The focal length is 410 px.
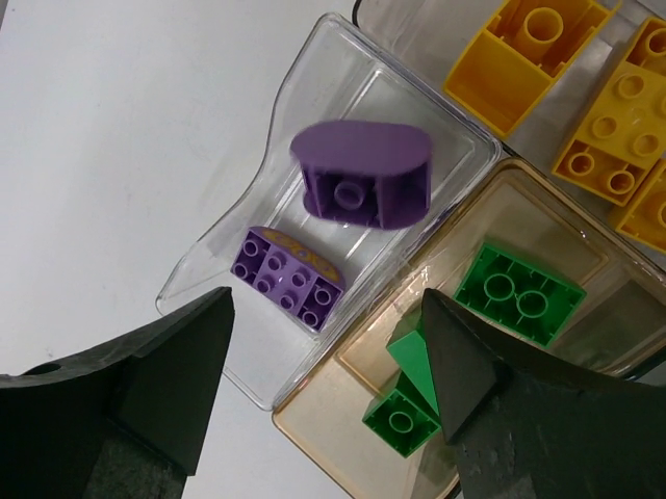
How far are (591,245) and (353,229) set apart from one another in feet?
0.385

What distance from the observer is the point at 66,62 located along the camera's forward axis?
26.9cm

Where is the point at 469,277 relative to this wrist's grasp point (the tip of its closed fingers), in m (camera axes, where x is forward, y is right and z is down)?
(0.042, 0.066, -0.005)

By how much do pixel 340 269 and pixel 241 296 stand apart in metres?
0.072

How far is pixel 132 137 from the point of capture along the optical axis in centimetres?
26.5

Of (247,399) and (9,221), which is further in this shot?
(9,221)

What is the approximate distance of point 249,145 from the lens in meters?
0.238

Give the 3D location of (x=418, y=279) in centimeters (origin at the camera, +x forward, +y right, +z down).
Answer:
(22.2, 4.2, 1.8)

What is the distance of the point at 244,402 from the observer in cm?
28.6

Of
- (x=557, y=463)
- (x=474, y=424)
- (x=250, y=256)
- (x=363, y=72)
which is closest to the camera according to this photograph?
(x=557, y=463)

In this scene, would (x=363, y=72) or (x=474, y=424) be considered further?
(x=363, y=72)

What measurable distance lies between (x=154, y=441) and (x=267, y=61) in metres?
0.196

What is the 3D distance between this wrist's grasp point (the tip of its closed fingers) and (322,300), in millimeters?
75

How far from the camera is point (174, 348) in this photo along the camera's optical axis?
0.327 feet

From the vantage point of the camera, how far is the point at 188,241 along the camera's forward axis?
0.269m

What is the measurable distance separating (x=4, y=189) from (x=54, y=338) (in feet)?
0.416

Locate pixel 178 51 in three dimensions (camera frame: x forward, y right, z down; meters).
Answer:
(0.239, -0.097, -0.116)

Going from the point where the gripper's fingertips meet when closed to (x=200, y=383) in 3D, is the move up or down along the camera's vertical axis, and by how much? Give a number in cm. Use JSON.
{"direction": "down", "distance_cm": 2.0}

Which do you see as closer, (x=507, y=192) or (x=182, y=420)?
(x=182, y=420)

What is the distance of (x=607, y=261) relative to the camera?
188mm

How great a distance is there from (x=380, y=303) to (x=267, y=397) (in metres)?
0.134

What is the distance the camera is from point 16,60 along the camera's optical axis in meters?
0.283

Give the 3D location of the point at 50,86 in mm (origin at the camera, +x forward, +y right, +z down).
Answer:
(278, -201, -110)

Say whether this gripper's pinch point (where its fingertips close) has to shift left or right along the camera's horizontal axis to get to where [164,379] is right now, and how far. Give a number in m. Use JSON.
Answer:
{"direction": "left", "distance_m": 0.035}

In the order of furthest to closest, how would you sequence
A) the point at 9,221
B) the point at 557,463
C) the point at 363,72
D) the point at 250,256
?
the point at 9,221 > the point at 250,256 > the point at 363,72 > the point at 557,463

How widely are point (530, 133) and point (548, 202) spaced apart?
0.033 meters

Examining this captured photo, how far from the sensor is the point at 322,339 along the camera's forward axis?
25.0 cm
